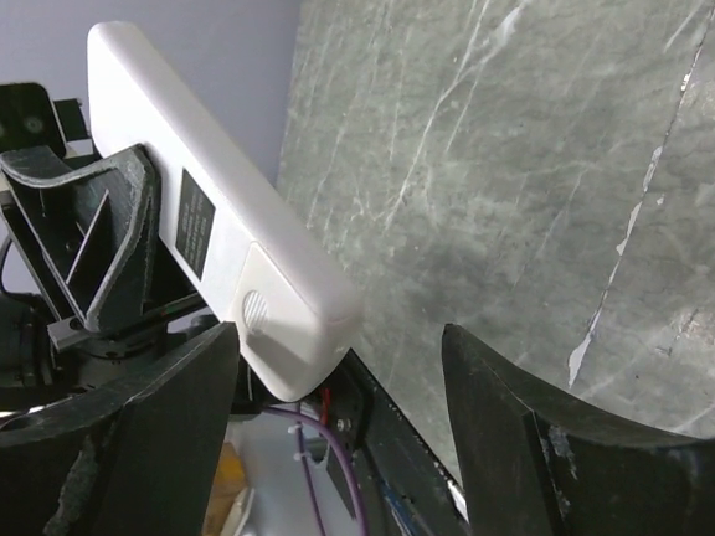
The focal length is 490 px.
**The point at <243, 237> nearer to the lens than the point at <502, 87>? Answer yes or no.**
Yes

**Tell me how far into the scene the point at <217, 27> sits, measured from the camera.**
0.59m

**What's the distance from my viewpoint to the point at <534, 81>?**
0.25m

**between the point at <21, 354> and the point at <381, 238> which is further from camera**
The point at <381, 238>

